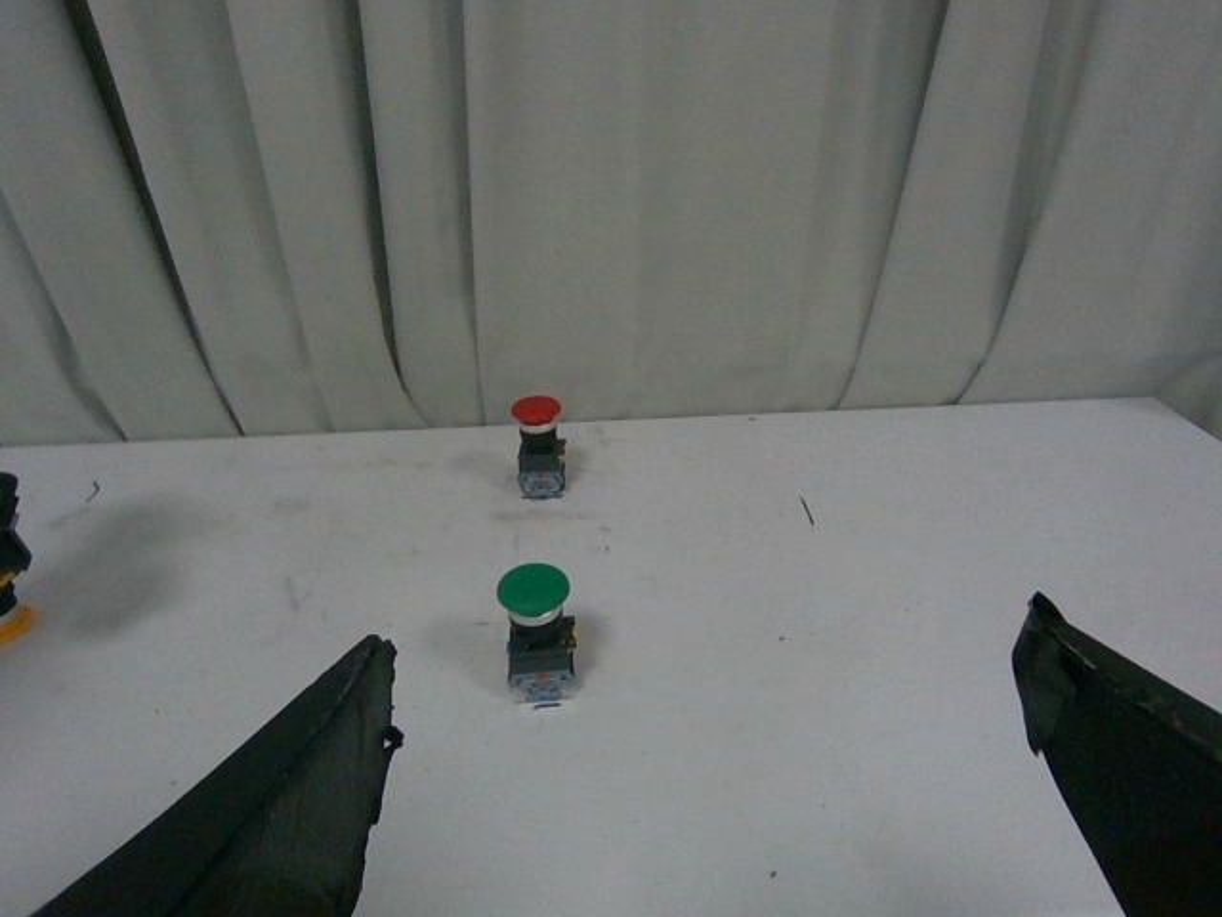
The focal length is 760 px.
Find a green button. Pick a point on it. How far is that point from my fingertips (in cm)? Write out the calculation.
Where the fingertips would meet: at (672, 638), depth ≈ 10.0 cm
Green button: at (531, 591), depth ≈ 39.6 cm
Ahead = object depth − fingertip depth = 39.6 − 10.0 = 29.6 cm
Right of the fingertips ≈ -5.0 cm
Down from the fingertips ≈ 4.2 cm
Distance = √(ahead² + right² + down²) = √(29.6² + (-5.0)² + 4.2²) = 30.3 cm
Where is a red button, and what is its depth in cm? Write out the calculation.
Pixel: (541, 409)
Opposite edges: (512, 410), (560, 410)
Apparent span = 560 − 512 = 48 px
Real span ≈ 3.6 cm
Distance = focal length × real span ÷ apparent span = 760 × 3.6 ÷ 48 = 57.0 cm
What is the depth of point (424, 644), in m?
0.472
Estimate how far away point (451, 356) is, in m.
0.667
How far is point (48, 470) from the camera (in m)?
0.669
